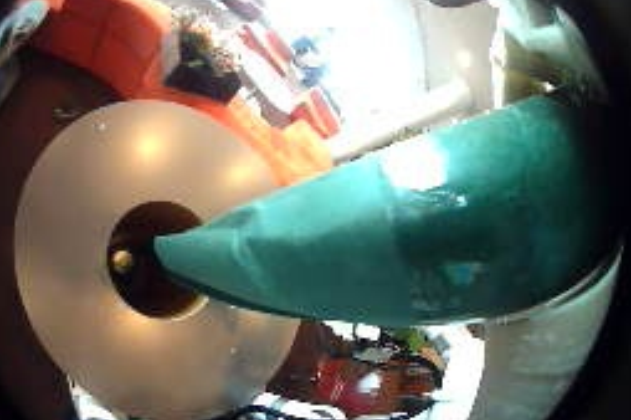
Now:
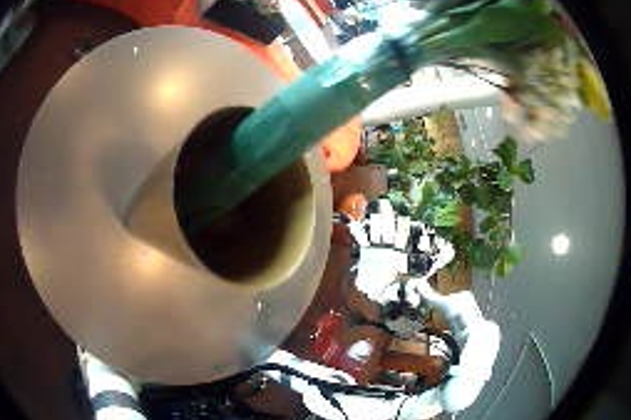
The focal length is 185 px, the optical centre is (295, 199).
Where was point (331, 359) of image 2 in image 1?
[340, 396]
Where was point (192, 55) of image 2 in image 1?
[151, 127]
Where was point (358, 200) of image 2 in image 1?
hidden
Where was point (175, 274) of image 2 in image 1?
[148, 321]
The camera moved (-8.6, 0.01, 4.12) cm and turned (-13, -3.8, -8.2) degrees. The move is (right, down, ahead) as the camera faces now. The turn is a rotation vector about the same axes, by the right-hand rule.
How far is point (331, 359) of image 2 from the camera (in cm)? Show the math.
In image 1: (340, 396)
Lens distortion: too large to triangulate
Estimated depth ≈ 126.6 cm
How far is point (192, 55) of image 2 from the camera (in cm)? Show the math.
In image 1: (151, 127)
Lens distortion: too large to triangulate
Estimated depth ≈ 32.5 cm
